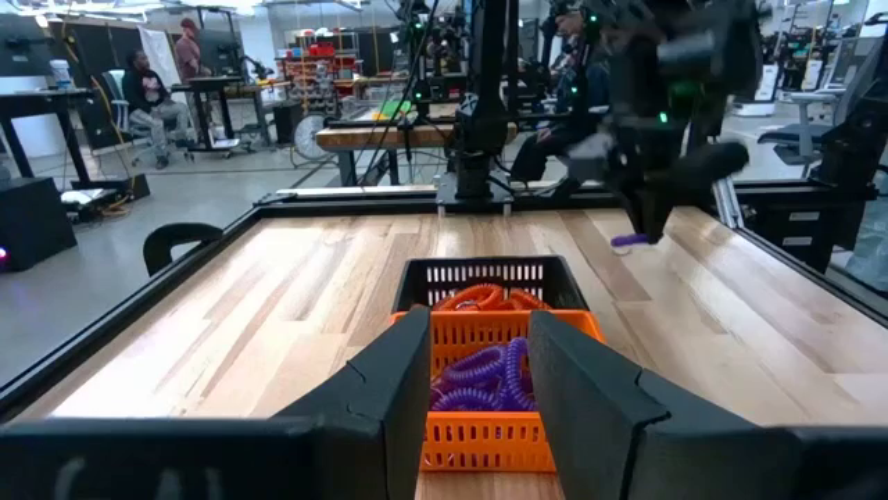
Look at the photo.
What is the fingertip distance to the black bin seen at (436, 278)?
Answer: 35.5 centimetres
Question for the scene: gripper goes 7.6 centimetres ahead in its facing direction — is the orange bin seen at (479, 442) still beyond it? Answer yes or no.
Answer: yes
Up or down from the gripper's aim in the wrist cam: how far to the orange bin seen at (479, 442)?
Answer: 14.2 centimetres down
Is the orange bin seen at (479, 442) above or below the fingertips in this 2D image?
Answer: below
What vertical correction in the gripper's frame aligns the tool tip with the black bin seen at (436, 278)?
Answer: 12.6 centimetres down
